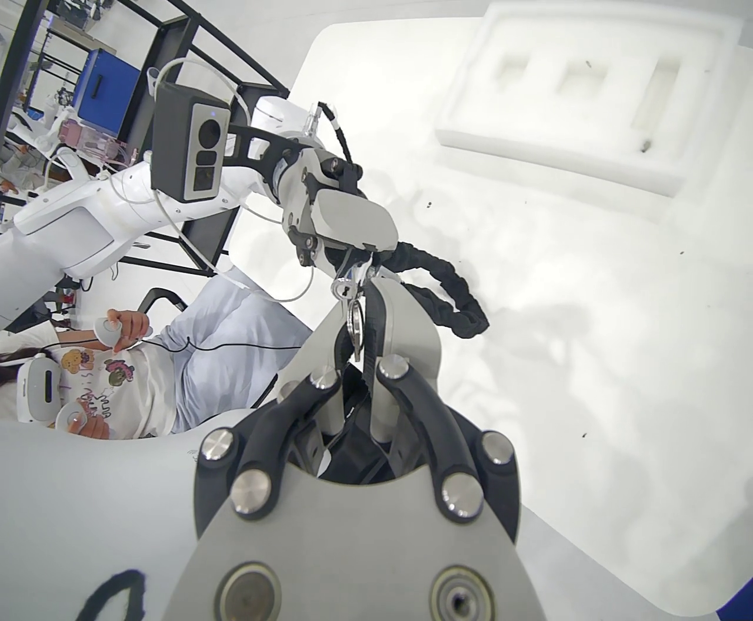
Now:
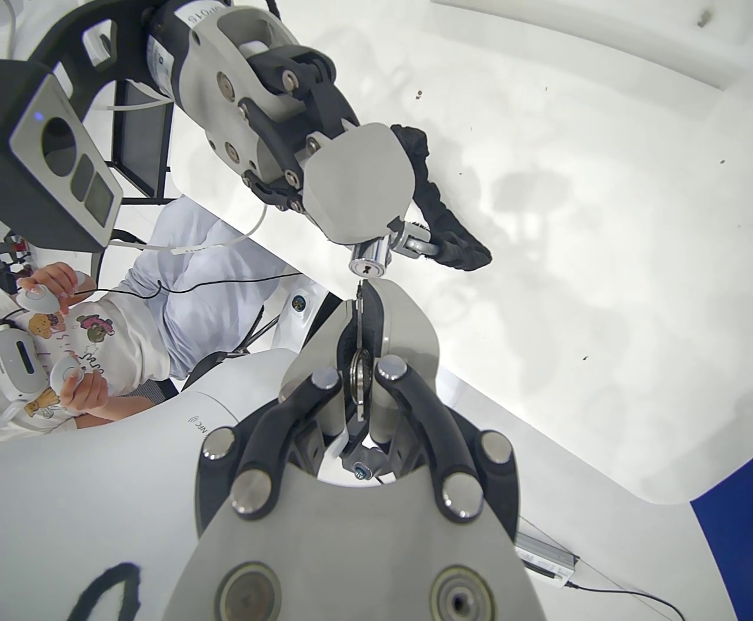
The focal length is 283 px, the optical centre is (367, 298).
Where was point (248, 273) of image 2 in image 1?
[269, 340]
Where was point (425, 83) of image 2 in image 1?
[433, 198]
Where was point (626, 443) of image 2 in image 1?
[635, 537]
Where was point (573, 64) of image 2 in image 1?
[545, 186]
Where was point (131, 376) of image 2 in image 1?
[134, 426]
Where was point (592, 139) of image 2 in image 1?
[565, 238]
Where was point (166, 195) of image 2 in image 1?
[216, 270]
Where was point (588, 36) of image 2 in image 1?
[555, 167]
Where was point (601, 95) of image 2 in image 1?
[569, 207]
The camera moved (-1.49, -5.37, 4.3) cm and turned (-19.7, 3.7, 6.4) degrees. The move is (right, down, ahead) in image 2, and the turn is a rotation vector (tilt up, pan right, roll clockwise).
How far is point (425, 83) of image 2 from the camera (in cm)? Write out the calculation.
In image 1: (433, 198)
Lens distortion: too large to triangulate
Estimated depth ≈ 31.9 cm
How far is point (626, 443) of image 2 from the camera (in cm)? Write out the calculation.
In image 1: (635, 537)
Lens distortion: too large to triangulate
Estimated depth ≈ 31.1 cm
